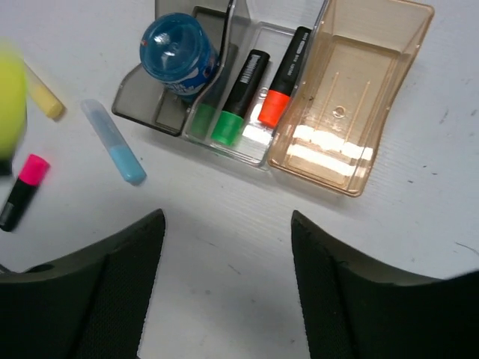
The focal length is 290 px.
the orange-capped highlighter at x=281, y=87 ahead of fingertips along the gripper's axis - 0.18 m.
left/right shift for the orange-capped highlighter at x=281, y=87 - 0.05 m to the right.
